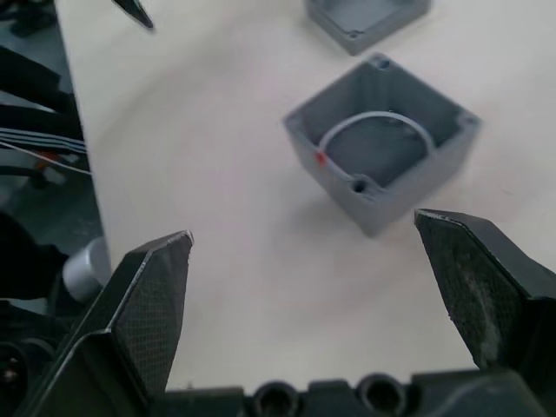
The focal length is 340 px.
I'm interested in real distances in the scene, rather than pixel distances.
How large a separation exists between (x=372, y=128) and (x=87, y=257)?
0.339 metres

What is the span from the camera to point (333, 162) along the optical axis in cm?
16.8

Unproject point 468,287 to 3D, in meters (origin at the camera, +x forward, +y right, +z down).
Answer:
(0.076, 0.044, 0.018)

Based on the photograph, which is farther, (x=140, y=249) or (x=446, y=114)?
(x=446, y=114)

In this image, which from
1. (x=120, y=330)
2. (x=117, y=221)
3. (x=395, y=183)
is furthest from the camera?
(x=117, y=221)

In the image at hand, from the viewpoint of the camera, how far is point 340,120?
20.6 cm

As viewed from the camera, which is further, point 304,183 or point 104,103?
point 104,103

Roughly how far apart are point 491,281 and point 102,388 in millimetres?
78

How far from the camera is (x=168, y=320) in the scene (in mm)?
81

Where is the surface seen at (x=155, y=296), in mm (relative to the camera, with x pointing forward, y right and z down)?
(76, -28, 20)

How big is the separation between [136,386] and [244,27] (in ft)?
1.008

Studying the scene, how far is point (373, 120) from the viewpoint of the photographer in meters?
0.188

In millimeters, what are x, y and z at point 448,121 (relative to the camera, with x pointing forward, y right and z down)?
(177, 91, -47)

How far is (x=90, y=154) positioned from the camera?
27.4 centimetres

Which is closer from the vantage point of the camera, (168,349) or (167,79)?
(168,349)

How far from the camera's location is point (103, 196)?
249mm

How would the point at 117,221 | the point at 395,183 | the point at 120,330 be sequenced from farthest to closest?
the point at 117,221 > the point at 395,183 > the point at 120,330

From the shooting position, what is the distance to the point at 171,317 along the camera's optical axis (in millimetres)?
83

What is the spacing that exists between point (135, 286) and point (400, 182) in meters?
0.123

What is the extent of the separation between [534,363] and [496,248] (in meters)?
0.022

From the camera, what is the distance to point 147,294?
7.3 centimetres

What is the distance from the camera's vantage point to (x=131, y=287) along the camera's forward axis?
6.9 cm

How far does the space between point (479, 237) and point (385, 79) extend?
14.7 cm
